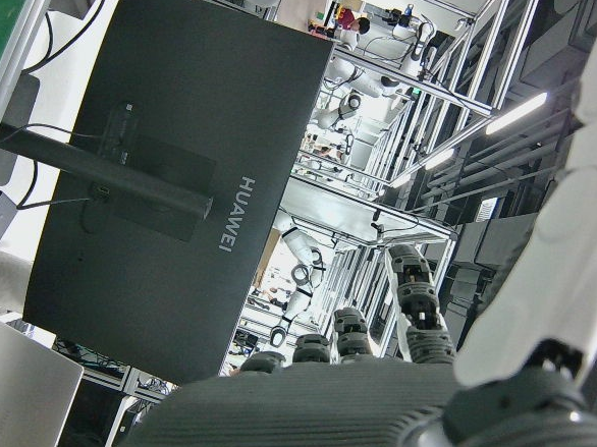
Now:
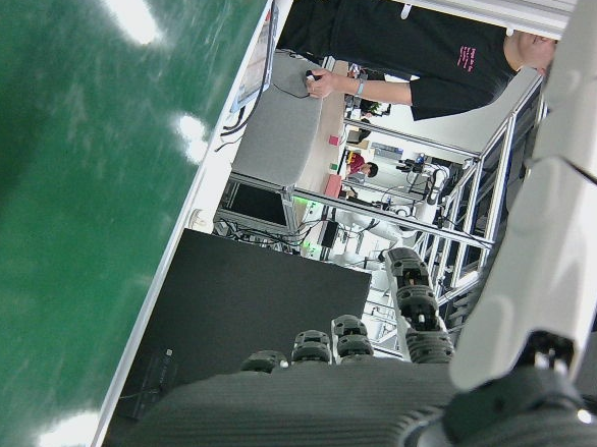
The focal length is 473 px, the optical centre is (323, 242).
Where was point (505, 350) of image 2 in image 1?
on the gripper
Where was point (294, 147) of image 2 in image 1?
out of view
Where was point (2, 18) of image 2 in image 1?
out of view
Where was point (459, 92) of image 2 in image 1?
out of view
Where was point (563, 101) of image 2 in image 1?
moved
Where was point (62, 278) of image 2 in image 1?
out of view
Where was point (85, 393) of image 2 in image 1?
out of view
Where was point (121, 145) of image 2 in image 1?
out of view
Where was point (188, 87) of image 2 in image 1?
out of view
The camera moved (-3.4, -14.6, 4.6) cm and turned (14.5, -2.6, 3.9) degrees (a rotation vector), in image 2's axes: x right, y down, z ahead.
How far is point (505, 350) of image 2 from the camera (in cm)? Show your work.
Same point in image 1: it moves with the camera, so can't triangulate
Depth by eye: about 7.7 cm
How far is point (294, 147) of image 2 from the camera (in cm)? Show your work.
Same point in image 1: out of view, so can't triangulate
Depth by eye: about 168.8 cm
